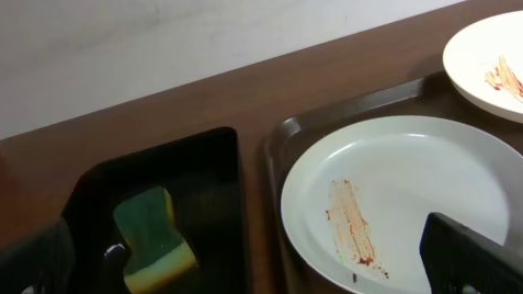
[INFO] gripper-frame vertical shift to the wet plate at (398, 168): down: 0.116 metres
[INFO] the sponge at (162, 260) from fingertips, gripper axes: left: 0.071 metres, then down: 0.168 metres, then forward: 0.136 metres
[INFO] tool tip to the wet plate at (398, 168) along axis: 0.193 metres
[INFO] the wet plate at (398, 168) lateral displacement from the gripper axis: right: 0.134 metres
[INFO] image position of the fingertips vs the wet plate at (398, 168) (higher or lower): lower
